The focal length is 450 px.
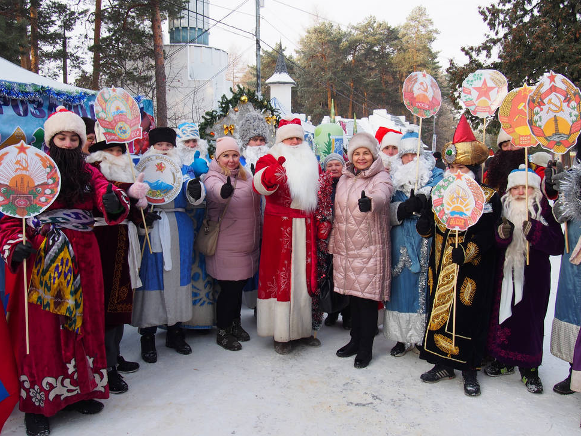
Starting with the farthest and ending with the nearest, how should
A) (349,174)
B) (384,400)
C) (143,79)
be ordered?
(143,79), (349,174), (384,400)

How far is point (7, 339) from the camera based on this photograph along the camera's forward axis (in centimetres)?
272

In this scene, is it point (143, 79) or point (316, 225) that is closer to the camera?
point (316, 225)

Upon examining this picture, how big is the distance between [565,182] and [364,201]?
132 cm

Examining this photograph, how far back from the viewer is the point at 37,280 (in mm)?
2681

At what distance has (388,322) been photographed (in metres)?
3.90

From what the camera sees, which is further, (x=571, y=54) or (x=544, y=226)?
(x=571, y=54)

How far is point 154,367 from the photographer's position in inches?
147

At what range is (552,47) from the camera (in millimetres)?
14529

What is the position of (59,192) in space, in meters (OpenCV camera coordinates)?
(-1.41, -0.16, 2.75)

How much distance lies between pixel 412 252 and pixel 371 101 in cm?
3516

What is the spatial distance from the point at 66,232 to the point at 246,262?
5.25 ft

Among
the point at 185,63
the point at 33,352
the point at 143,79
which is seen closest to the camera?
the point at 33,352

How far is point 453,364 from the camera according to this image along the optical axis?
329 cm

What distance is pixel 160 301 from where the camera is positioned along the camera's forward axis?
148 inches

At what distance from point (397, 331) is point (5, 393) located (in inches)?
112

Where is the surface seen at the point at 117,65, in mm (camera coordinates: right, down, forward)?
(-6175, -5447, 16092)

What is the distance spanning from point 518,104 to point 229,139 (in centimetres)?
234

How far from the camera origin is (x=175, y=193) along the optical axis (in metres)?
3.65

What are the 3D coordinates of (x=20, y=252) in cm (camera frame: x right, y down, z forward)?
(-150, 19, 251)

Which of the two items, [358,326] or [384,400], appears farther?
[358,326]

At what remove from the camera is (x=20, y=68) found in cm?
562

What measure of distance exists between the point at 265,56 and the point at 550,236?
39.2 meters
